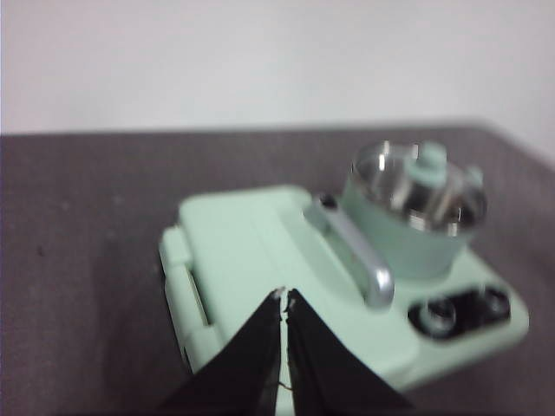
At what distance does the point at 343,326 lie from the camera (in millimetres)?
342

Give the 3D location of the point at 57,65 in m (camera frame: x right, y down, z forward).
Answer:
(-0.342, -0.216, 0.598)

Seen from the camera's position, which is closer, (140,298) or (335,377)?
(335,377)

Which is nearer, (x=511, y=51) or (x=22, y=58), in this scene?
(x=22, y=58)

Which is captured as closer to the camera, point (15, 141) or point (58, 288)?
point (58, 288)

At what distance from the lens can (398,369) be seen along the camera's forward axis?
32.5cm

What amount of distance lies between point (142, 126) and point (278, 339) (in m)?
0.68

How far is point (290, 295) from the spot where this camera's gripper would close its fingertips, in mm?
9

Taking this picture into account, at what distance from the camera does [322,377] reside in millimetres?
75

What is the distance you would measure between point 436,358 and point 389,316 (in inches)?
2.51

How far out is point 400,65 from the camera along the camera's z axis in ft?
2.84

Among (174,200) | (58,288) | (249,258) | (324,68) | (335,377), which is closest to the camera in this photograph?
(335,377)

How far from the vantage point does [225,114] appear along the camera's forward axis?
772 millimetres

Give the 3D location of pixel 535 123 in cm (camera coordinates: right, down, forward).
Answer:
(77.4, -26.2, 121.9)

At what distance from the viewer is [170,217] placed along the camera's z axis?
54.0cm

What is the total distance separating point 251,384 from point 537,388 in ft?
1.59

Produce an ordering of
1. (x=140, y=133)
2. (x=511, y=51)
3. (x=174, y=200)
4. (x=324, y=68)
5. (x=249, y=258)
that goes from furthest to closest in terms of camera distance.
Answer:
(x=511, y=51) → (x=324, y=68) → (x=140, y=133) → (x=174, y=200) → (x=249, y=258)

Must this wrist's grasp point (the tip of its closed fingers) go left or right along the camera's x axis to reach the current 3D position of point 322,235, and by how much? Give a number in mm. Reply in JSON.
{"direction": "right", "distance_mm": 40}

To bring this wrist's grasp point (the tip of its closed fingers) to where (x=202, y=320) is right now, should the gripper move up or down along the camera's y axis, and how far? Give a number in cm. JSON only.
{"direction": "down", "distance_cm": 6.7}

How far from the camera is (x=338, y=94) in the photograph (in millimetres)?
848

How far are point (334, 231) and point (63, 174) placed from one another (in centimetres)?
40.7

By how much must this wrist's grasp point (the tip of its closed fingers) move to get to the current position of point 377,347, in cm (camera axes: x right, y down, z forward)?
(7.7, 8.7, 20.8)

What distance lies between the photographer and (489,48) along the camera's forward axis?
3.068 feet

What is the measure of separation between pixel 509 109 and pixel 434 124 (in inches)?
11.71

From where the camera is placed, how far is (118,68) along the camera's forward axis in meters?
0.64

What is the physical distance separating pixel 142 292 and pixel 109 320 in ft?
0.15

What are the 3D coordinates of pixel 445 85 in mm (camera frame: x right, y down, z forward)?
(390, -298, 958)
